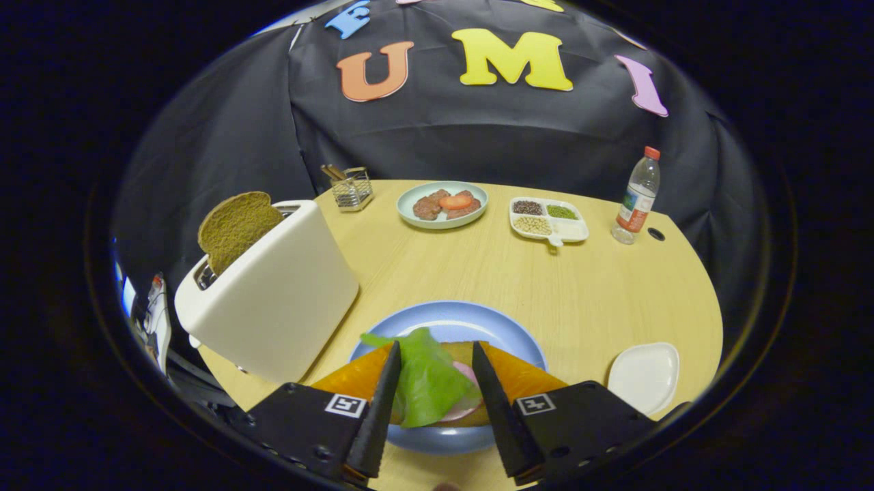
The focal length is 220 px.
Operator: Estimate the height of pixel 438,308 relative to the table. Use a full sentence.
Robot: Measured up from the table, pixel 438,308 is at 0.6 inches.
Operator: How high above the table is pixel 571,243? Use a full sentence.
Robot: Relative to the table, the height of pixel 571,243 is 0.0 inches.
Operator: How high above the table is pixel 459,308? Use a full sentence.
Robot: Measured up from the table, pixel 459,308 is at 0.6 inches.
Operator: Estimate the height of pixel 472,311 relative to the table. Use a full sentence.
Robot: Relative to the table, the height of pixel 472,311 is 0.7 inches.
